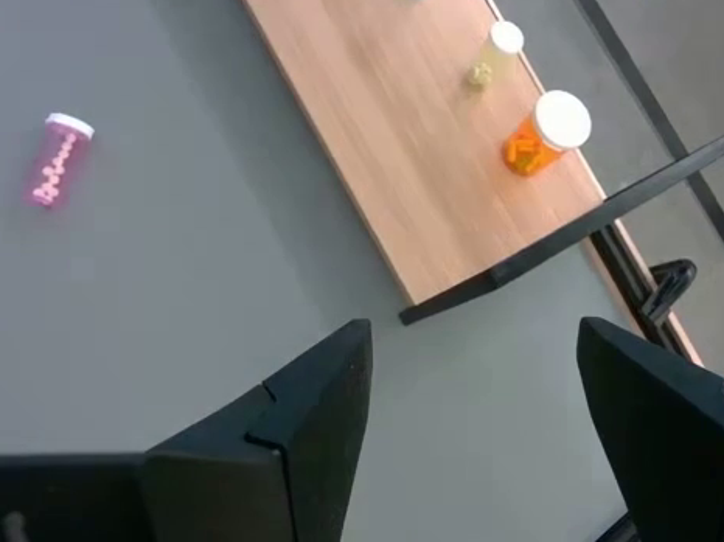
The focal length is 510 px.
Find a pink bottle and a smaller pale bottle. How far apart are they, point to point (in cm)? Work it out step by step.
Pink bottle: pixel (67, 137), depth ≈ 35.6 cm
Smaller pale bottle: pixel (502, 44), depth ≈ 36.9 cm
Difference across the image ≈ 31.7 cm
Depth difference = 36.9 - 35.6 = 1.3 cm
Distance = √(difference across the image² + depth difference²) = √(31.7² + 1.3²) = 31.7 cm
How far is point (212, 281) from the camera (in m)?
0.37
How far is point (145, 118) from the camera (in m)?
0.38
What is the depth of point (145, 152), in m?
0.38
